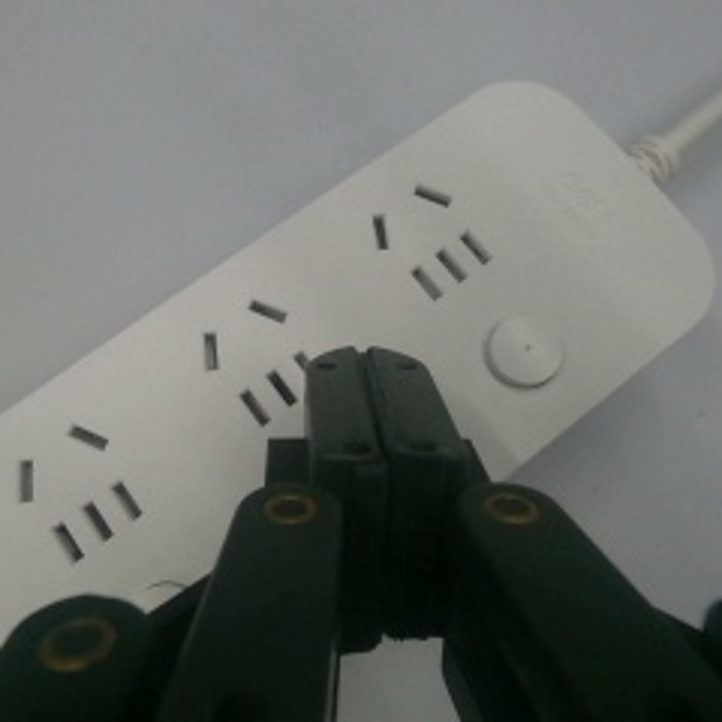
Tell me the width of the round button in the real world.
0.6 inches
